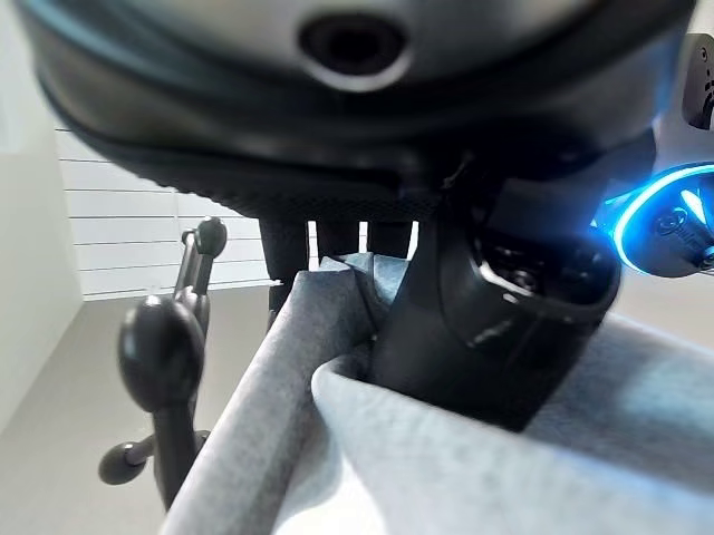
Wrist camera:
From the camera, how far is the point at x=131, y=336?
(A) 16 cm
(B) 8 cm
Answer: B
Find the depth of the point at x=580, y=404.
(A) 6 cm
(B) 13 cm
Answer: A
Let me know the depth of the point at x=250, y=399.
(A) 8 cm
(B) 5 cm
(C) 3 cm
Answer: A
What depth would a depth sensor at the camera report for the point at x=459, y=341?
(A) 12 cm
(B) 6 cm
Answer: B
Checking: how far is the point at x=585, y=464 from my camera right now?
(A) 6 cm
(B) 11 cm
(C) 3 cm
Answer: A
